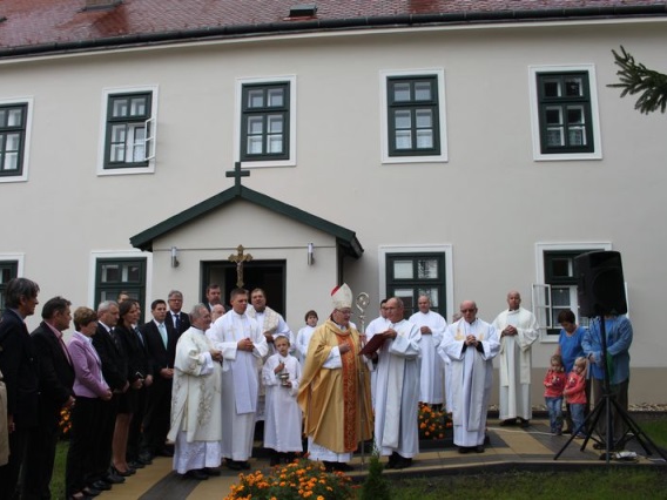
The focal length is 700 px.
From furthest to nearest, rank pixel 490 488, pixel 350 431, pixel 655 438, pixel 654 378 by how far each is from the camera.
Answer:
pixel 654 378, pixel 655 438, pixel 350 431, pixel 490 488

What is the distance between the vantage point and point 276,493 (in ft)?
19.1

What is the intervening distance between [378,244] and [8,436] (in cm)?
886

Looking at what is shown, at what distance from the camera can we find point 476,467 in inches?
295

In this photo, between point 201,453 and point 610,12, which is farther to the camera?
point 610,12

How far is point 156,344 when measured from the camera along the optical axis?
30.0 ft

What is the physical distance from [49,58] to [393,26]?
24.7ft

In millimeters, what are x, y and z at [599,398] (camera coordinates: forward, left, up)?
(9170, -3451, -1929)

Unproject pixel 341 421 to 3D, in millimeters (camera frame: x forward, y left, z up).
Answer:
(8184, -89, -2011)

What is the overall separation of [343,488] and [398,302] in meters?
2.87

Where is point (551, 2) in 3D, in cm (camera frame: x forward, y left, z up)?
(1437, -444, 504)

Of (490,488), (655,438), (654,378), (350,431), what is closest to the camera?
(490,488)

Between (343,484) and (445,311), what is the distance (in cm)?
751

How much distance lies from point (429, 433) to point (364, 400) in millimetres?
1458

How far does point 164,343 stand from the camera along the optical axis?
929 cm

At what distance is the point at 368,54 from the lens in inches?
566

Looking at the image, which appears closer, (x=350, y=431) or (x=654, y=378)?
(x=350, y=431)

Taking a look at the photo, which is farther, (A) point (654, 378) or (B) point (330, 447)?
(A) point (654, 378)

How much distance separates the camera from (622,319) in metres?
8.70

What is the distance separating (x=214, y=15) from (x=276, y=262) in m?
6.80

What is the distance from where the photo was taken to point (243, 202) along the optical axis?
12380 mm

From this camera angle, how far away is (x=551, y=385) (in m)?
10.2

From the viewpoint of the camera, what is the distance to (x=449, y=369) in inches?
374
